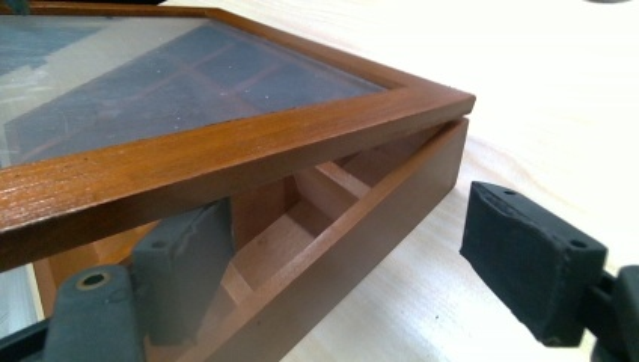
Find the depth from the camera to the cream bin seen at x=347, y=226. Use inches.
not in frame
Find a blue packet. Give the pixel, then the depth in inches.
no blue packet in view
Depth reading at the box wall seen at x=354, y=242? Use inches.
5.6
